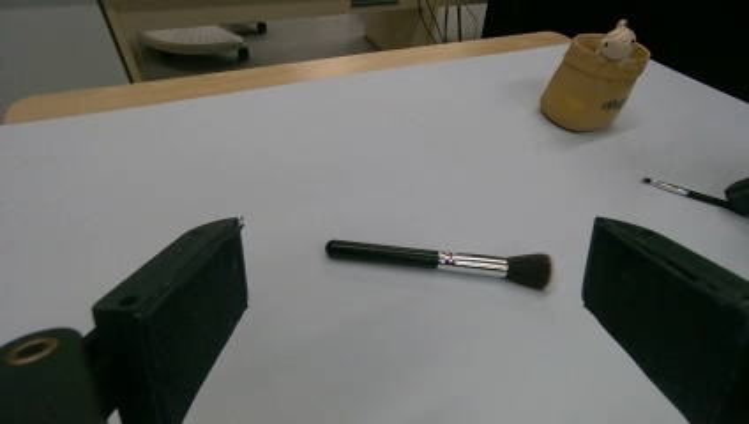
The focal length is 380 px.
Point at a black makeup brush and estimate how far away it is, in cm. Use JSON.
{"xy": [527, 269], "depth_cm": 24.5}
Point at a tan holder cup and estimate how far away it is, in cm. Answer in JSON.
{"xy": [589, 89], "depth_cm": 36.9}
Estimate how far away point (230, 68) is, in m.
1.691
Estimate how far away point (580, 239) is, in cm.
28.7
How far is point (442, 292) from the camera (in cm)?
24.3
